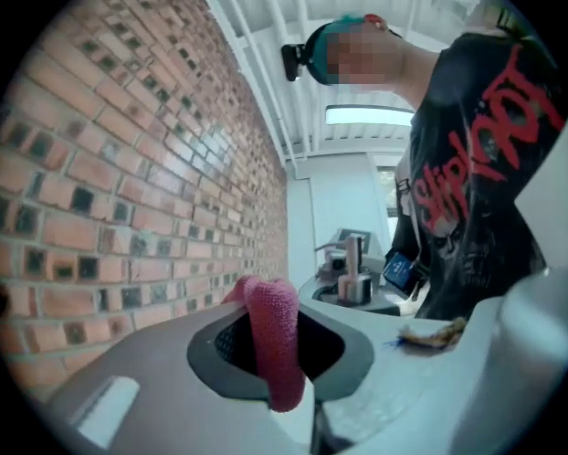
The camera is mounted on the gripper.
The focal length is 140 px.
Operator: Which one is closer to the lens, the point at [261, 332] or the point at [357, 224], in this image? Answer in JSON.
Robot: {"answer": "point at [261, 332]"}
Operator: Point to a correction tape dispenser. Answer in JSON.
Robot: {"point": null}
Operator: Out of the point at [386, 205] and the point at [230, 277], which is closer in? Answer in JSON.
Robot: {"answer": "point at [230, 277]"}
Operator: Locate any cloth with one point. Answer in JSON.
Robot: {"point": [272, 338]}
